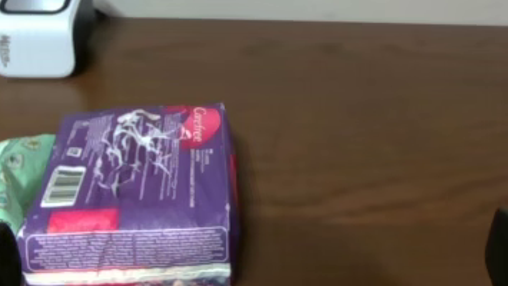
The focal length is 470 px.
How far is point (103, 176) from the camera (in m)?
0.270
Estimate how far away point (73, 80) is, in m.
0.474
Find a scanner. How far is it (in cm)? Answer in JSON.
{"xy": [42, 20], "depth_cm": 44.8}
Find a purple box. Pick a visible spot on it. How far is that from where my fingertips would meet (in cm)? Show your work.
Where the fingertips would meet: at (242, 260), depth ≈ 9.5 cm
Purple box: at (133, 198), depth ≈ 25.7 cm
Ahead = object depth - fingertip depth = 25.7 - 9.5 = 16.2 cm
Right of the fingertips ≈ -6.0 cm
Down from the fingertips ≈ 2.5 cm
Straight-line distance = sqrt(ahead^2 + right^2 + down^2) = sqrt(16.2^2 + (-6.0)^2 + 2.5^2) = 17.5 cm
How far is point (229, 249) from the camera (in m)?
0.252
